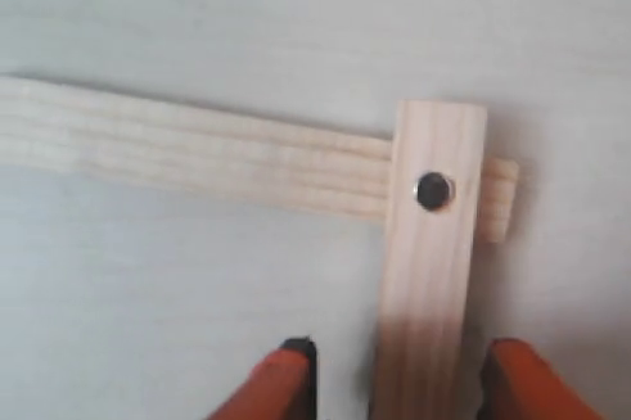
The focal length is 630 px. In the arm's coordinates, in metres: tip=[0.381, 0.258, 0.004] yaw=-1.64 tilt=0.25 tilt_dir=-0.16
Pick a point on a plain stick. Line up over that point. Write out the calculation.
Plain stick: at (194, 154)
Where the gripper would land: (406, 380)
Offset right in the image ≈ -0.041 m
Offset up in the image ≈ 0.042 m
Image right, in the arm's axes = (cos(yaw), sin(yaw)) = (cos(-1.64), sin(-1.64)) = (-0.069, -0.998)
Image up, in the arm's axes = (-sin(yaw), cos(yaw)) = (0.998, -0.069)
Move = offset right × image right + offset up × image up = -0.041 × (-0.069, -0.998) + 0.042 × (0.998, -0.069) = (0.045, 0.038) m
New position = tip + move = (0.381, 0.258) + (0.045, 0.038) = (0.426, 0.296) m
Distance to move = √(0.045² + 0.038²) = 0.059 m
Lined up before the move (within 0.02 m)? 0.059 ≥ 0.02, so no
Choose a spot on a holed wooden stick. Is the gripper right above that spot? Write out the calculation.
Holed wooden stick: at (431, 308)
Where the gripper would land: (406, 380)
Offset right in the image ≈ 0.005 m
Offset up in the image ≈ 0.013 m
Image right, in the arm's axes = (cos(yaw), sin(yaw)) = (cos(-1.64), sin(-1.64)) = (-0.069, -0.998)
Image up, in the arm's axes = (-sin(yaw), cos(yaw)) = (0.998, -0.069)
Move = offset right × image right + offset up × image up = 0.005 × (-0.069, -0.998) + 0.013 × (0.998, -0.069) = (0.013, -0.006) m
New position = tip + move = (0.381, 0.258) + (0.013, -0.006) = (0.394, 0.252) m
Distance to move = √(0.013² + (-0.006)²) = 0.014 m
Lined up (within 0.02 m)? 0.014 < 0.02, so yes
